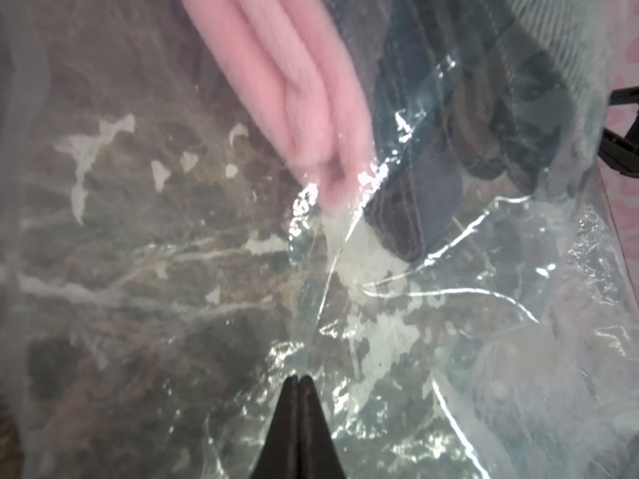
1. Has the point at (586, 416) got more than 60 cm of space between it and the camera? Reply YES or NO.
NO
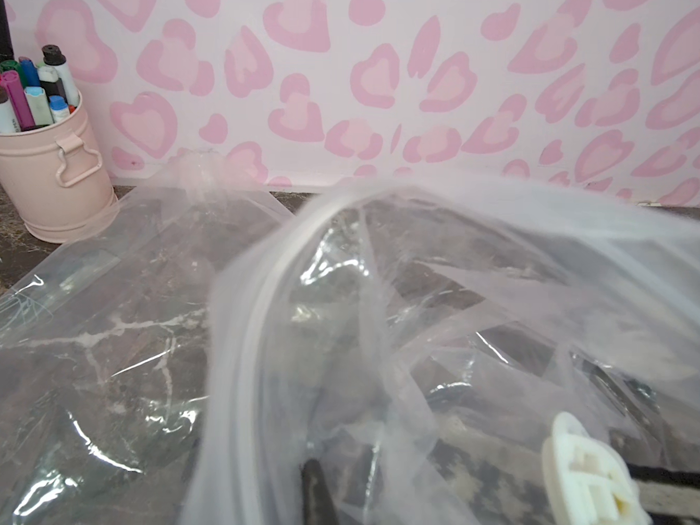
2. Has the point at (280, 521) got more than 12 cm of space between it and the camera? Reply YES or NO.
NO
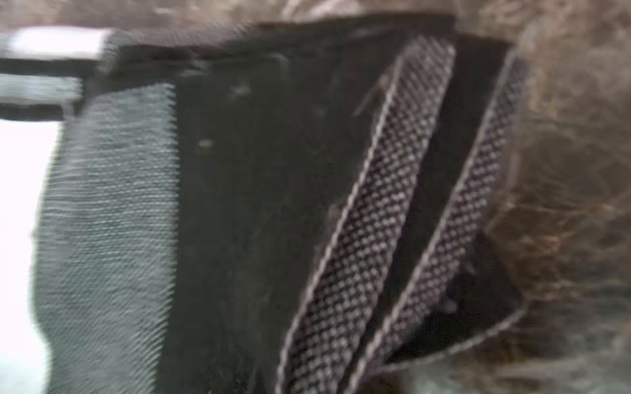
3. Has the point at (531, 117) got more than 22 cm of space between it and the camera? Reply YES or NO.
NO
